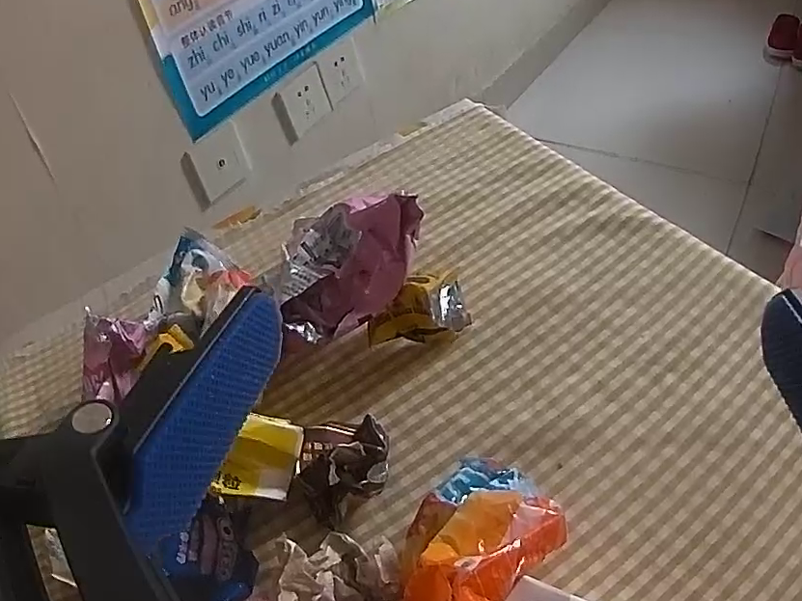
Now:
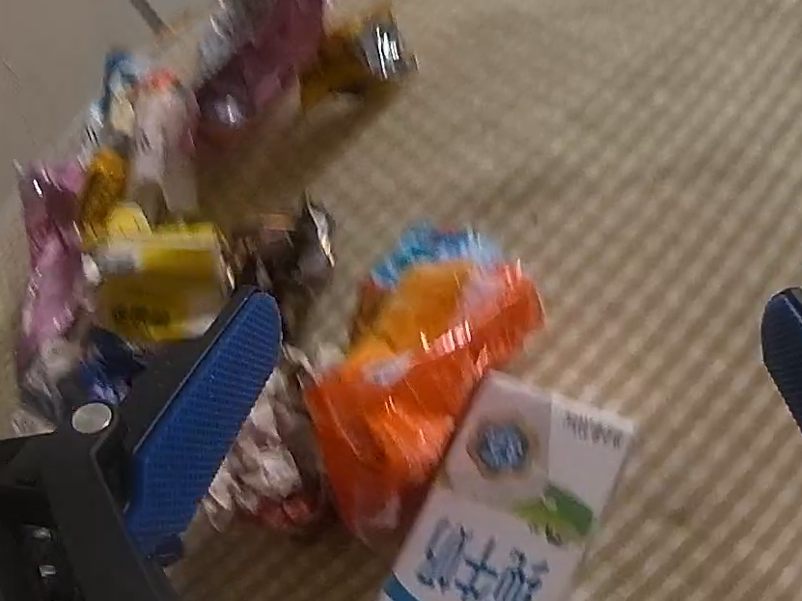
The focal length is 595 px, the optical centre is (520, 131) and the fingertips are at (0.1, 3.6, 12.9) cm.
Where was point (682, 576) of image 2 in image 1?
out of view
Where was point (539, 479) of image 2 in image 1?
out of view
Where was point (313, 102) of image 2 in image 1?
[380, 340]
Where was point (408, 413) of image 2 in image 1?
[472, 594]
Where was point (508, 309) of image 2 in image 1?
[544, 528]
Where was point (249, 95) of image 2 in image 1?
[327, 321]
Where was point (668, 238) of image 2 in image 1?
[664, 489]
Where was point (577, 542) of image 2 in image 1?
out of view
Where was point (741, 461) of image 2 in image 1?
out of view
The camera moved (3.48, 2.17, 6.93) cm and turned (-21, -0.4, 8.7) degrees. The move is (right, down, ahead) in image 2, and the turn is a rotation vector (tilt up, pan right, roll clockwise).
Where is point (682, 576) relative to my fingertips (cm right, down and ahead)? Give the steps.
Match in image 1: out of view, so can't triangulate
Depth ≈ 15.7 cm
Right of the camera ≈ 5.6 cm
Down from the camera ≈ 15.4 cm
From the fingertips = (right, down, depth) - fingertips = (5.6, 15.4, 15.7) - (0.1, 3.6, 12.9) = (5.5, 11.8, 2.8) cm
Would the fingertips close on that exact spot? no
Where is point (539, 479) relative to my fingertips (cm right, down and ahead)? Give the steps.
Match in image 1: out of view, so can't triangulate
Depth ≈ 15.7 cm
Right of the camera ≈ 0.6 cm
Down from the camera ≈ 10.5 cm
From the fingertips = (right, down, depth) - fingertips = (0.6, 10.5, 15.7) - (0.1, 3.6, 12.9) = (0.5, 6.9, 2.8) cm
Would the fingertips close on that exact spot? no
